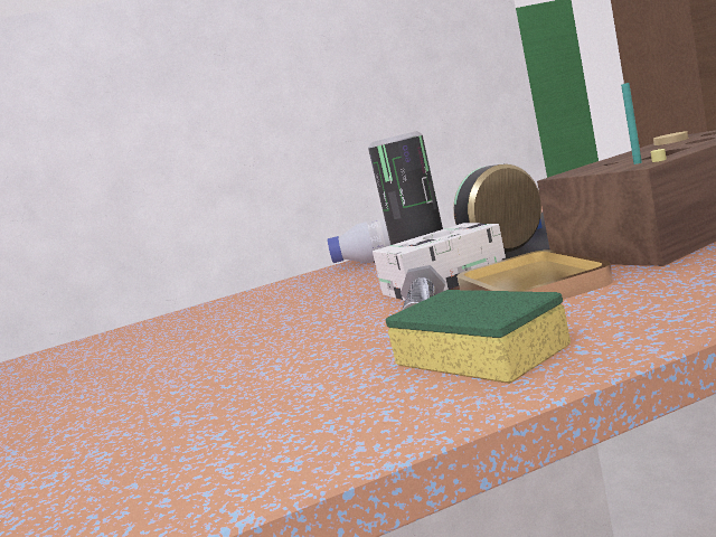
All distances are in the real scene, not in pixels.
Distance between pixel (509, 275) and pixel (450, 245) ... 0.05 m
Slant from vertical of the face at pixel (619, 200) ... 0 degrees
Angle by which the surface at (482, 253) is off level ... 90 degrees
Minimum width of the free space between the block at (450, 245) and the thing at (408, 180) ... 0.01 m
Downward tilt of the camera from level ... 10 degrees
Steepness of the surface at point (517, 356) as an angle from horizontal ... 90 degrees
